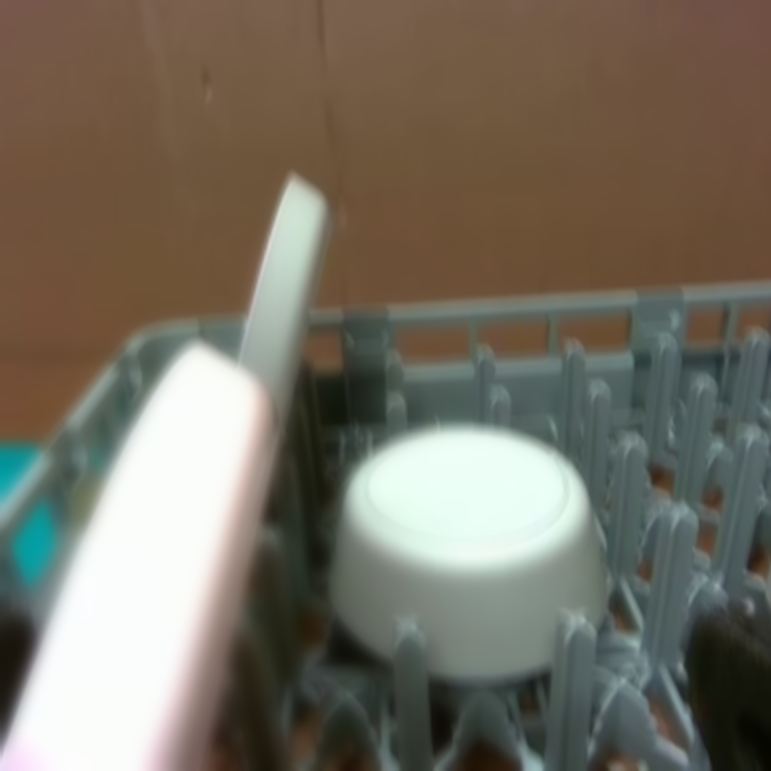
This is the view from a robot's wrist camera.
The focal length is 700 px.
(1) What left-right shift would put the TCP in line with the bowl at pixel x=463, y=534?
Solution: 1.4 inches to the right
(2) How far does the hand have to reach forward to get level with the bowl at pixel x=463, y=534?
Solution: roughly 5.3 inches
